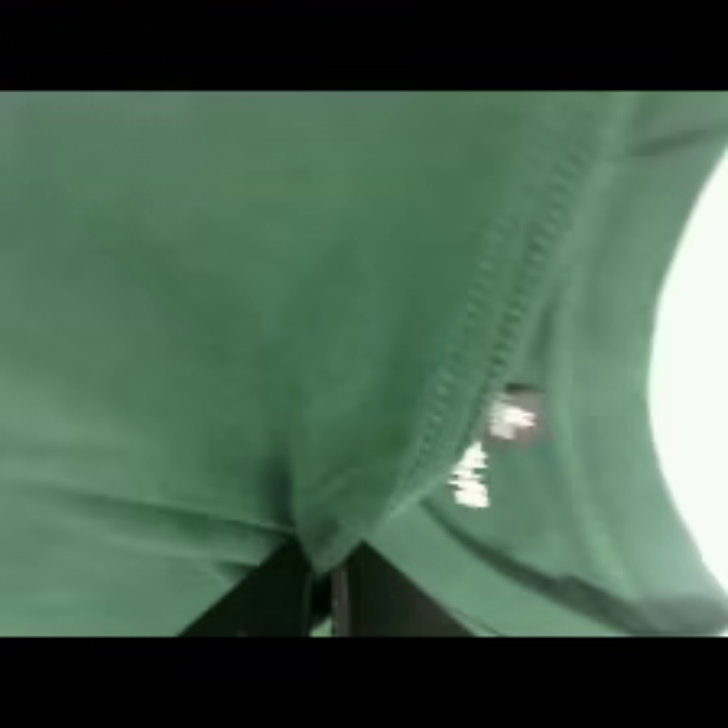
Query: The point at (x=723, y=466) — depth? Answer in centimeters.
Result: About 20.5 centimeters.
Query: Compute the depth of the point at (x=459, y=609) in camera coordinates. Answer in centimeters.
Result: Roughly 24.4 centimeters.
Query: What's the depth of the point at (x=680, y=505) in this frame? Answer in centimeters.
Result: Roughly 21.0 centimeters.
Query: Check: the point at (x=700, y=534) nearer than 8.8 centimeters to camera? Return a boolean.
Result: false
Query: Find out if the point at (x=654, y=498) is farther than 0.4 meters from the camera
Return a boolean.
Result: false
